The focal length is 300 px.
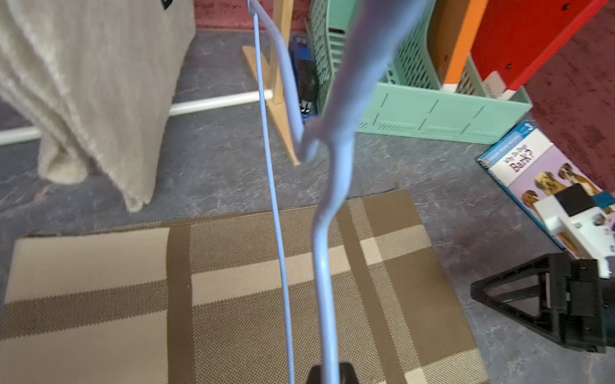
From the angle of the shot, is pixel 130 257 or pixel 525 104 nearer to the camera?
pixel 130 257

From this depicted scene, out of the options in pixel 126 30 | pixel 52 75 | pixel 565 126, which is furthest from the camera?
pixel 565 126

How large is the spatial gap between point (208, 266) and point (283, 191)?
0.422ft

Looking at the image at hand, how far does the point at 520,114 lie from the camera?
46.2 cm

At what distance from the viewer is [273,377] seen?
0.938 ft

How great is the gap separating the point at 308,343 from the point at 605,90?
0.67 meters

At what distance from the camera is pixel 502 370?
12.92 inches

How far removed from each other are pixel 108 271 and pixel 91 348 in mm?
66

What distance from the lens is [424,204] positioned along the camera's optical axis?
43.2 cm

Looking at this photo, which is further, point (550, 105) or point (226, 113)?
point (550, 105)

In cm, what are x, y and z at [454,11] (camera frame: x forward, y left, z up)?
(38.7, -19.2, 21.8)

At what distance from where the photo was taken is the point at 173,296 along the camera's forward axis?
30.9cm

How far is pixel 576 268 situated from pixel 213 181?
0.39m

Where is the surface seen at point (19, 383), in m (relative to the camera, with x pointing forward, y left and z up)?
(0.256, 0.230, -0.145)

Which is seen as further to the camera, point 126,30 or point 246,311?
point 246,311

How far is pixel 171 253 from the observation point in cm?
33.1

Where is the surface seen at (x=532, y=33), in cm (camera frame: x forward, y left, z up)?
(40.3, -31.3, 20.5)

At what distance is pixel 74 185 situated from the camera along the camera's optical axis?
36.2 centimetres

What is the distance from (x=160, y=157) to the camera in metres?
0.40

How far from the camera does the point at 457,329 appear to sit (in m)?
0.33

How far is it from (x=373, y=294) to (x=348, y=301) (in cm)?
3.2

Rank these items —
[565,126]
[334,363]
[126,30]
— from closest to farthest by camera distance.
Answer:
[334,363] < [126,30] < [565,126]

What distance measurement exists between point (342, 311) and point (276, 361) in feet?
0.27
